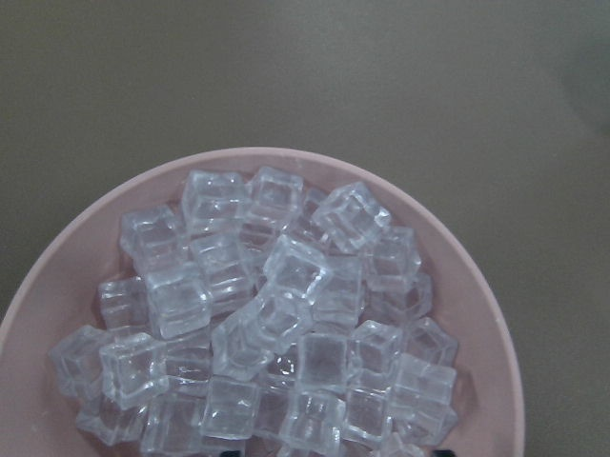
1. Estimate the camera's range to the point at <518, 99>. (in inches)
It's roughly 12 in from the lens.
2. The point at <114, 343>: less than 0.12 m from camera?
No
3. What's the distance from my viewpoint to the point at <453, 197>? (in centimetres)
The camera is 29 cm from the point at <453, 197>.
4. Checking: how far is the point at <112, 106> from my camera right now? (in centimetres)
I'd say 29 cm.
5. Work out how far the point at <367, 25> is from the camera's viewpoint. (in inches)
Around 12 in.
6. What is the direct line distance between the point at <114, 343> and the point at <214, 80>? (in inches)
Just about 7 in.
